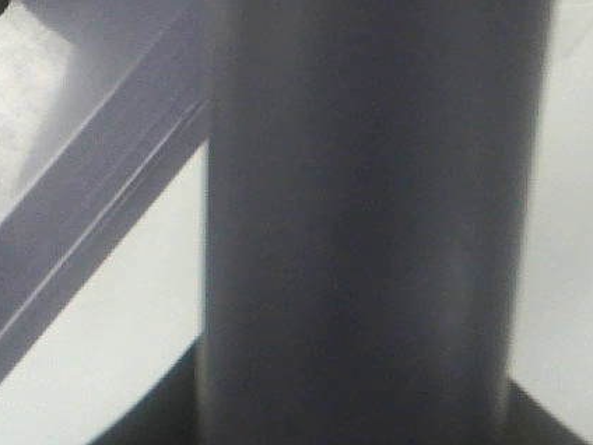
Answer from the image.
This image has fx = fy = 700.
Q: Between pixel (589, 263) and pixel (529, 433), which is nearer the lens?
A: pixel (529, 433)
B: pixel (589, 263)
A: A
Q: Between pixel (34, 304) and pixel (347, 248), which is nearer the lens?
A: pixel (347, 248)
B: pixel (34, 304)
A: A
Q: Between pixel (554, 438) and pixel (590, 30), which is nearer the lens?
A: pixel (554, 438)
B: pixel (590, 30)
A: A
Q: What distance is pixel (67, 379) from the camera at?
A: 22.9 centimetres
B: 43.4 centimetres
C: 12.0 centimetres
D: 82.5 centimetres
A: A
